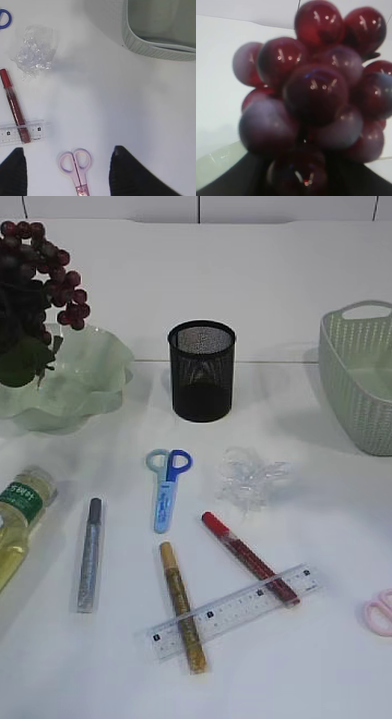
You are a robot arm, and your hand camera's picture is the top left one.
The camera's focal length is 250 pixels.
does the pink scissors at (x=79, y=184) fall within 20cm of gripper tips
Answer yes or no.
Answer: no
